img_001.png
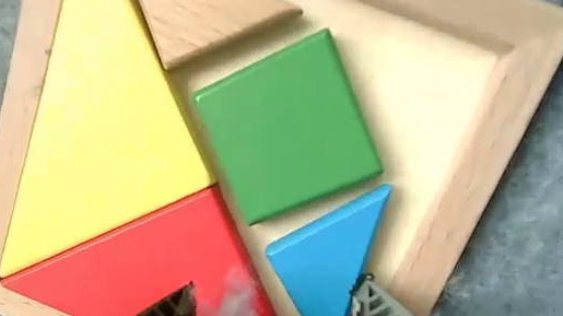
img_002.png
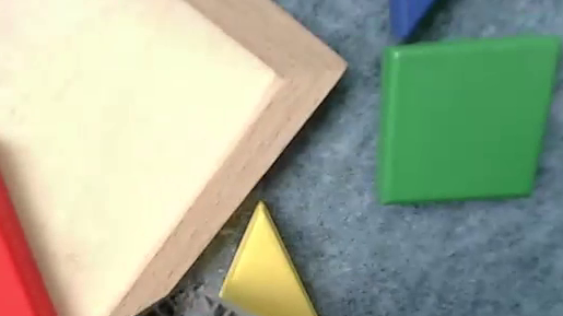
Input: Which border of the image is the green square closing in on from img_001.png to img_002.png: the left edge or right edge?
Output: right edge
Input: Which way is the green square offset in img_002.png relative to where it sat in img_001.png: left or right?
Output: right
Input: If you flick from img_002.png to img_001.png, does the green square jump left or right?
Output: left
